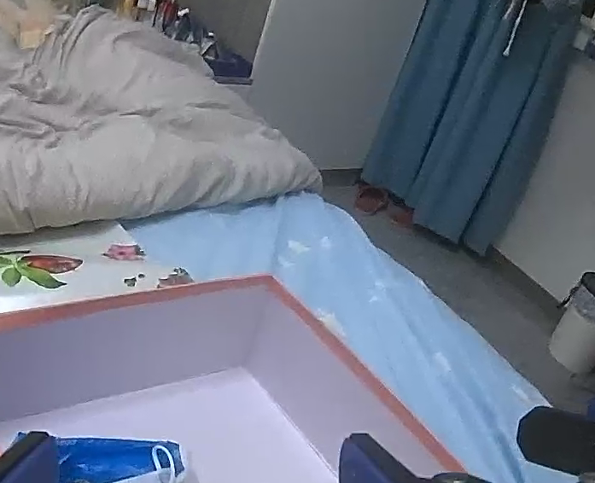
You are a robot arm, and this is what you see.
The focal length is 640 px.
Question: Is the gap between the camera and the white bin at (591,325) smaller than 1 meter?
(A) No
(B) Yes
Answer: A

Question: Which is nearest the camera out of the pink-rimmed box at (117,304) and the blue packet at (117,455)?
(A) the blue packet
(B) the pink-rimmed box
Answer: A

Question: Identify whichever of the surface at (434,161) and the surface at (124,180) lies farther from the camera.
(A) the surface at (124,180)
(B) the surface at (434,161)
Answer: B

